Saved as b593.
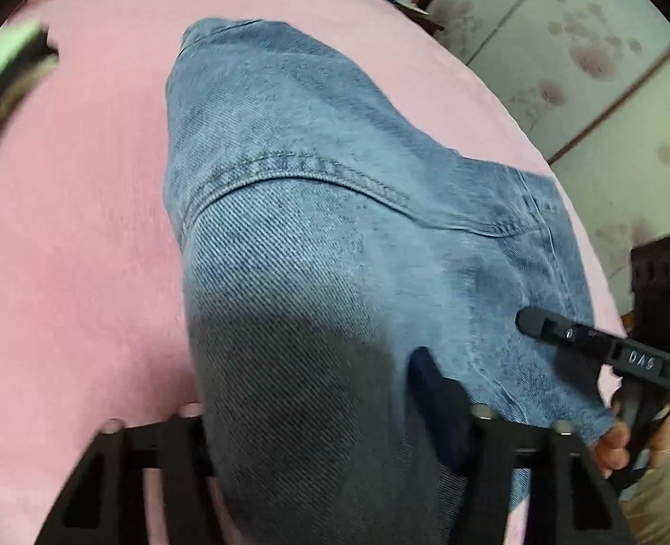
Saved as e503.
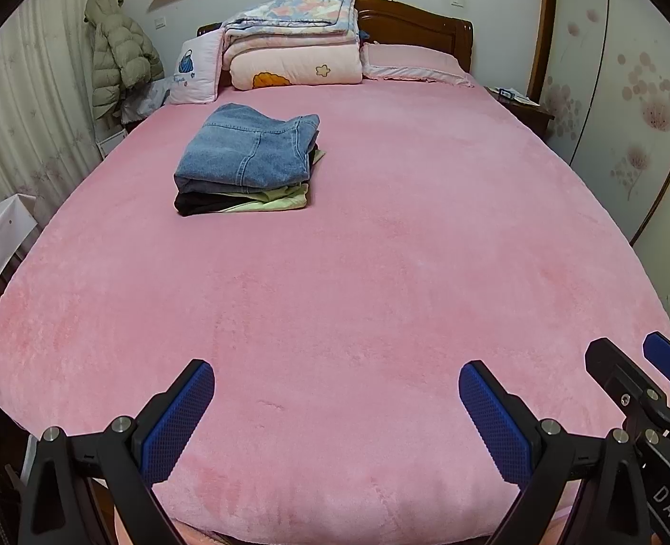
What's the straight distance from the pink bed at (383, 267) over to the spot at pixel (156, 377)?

358mm

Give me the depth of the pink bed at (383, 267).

437mm

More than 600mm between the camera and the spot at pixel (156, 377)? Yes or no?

No

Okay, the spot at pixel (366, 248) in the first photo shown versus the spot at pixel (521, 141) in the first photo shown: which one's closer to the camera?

The spot at pixel (366, 248) in the first photo shown

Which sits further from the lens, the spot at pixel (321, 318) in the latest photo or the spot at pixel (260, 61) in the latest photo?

The spot at pixel (260, 61) in the latest photo

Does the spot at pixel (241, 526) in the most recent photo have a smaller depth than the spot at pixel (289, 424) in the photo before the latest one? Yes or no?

No

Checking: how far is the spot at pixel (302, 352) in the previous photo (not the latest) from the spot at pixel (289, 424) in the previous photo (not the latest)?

18mm

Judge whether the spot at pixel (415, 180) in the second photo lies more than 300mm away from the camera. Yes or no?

Yes

